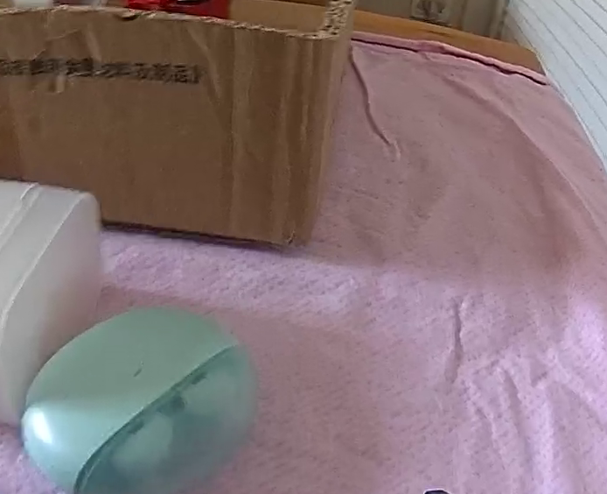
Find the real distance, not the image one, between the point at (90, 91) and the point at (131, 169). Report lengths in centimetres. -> 2.9
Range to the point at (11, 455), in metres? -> 0.145
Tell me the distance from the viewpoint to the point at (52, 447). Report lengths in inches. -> 5.2
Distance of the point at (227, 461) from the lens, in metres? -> 0.155
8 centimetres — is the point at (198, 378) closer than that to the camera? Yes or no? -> No
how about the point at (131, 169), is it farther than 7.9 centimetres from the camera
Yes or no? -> Yes
